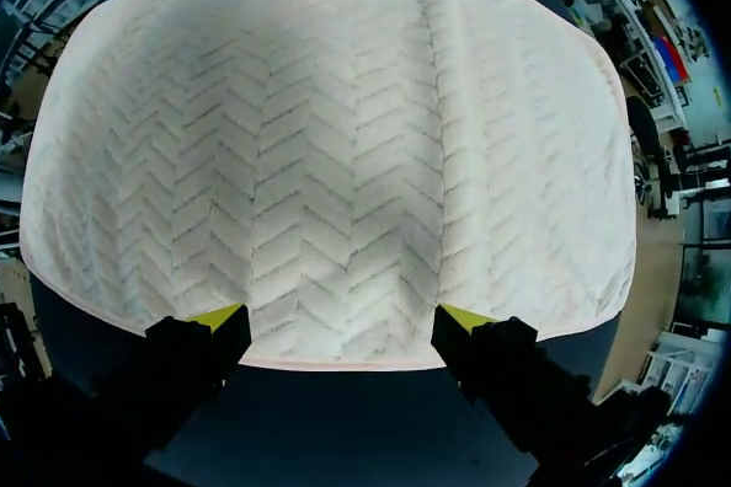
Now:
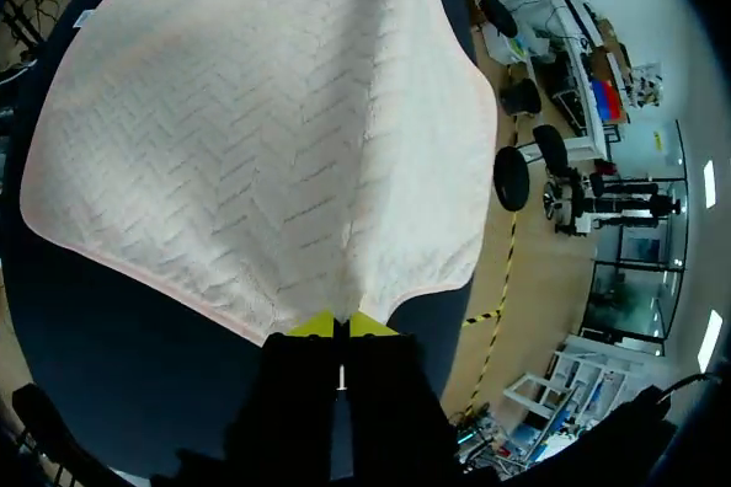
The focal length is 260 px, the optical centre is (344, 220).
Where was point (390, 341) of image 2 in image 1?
on the gripper
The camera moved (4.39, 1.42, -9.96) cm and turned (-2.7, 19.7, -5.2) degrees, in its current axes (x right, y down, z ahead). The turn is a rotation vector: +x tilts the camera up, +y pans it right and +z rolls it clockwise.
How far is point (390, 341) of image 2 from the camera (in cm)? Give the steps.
Match in image 1: it moves with the camera, so can't triangulate
Estimated depth ≈ 8.4 cm
